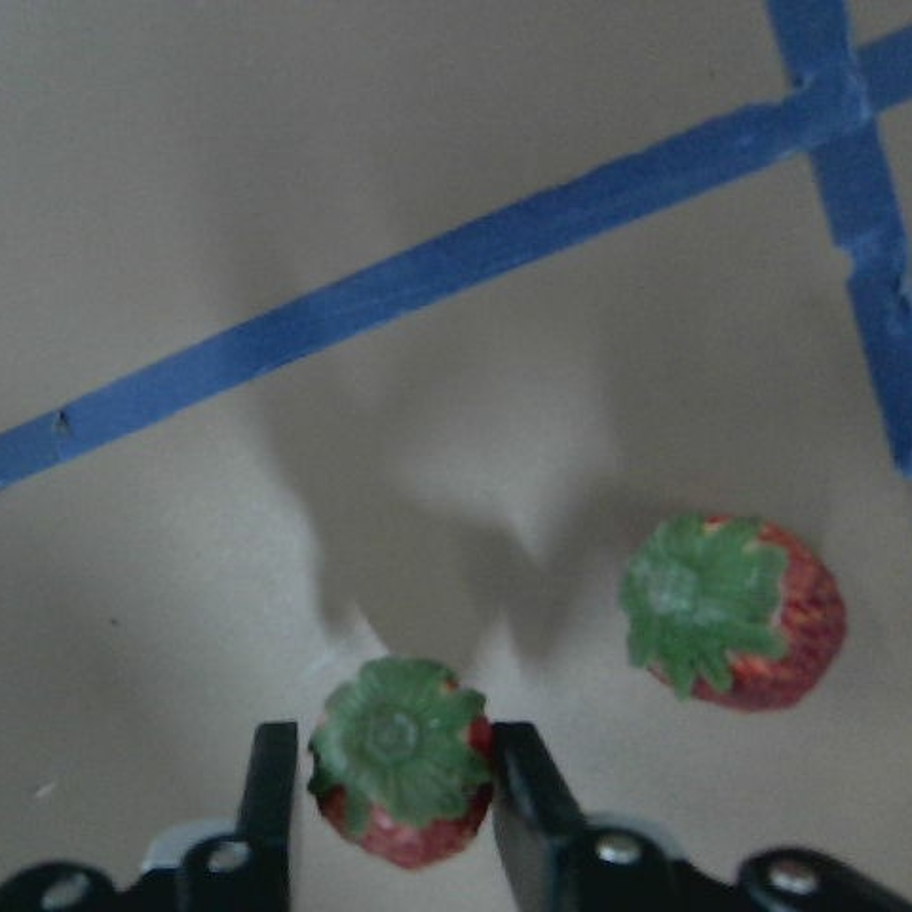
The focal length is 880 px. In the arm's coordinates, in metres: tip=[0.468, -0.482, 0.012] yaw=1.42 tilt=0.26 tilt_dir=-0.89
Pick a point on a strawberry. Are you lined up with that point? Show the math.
Strawberry: pixel (732, 607)
Where the gripper would land: (394, 776)
Gap right in the picture ≈ 0.051 m
Gap up in the picture ≈ 0.042 m
Picture right, in the arm's axes = (cos(yaw), sin(yaw)) = (cos(1.42), sin(1.42)) = (0.150, 0.989)
Picture up, in the arm's axes = (-sin(yaw), cos(yaw)) = (-0.989, 0.150)
Move = gap right * picture right + gap up * picture up = 0.051 * (0.150, 0.989) + 0.042 * (-0.989, 0.150) = (-0.034, 0.057) m
New position = tip + move = (0.468, -0.482) + (-0.034, 0.057) = (0.434, -0.425) m
Distance to move = sqrt((-0.034)^2 + 0.057^2) = 0.066 m
Lined up (within 0.02 m)? 0.066 >= 0.02, so no
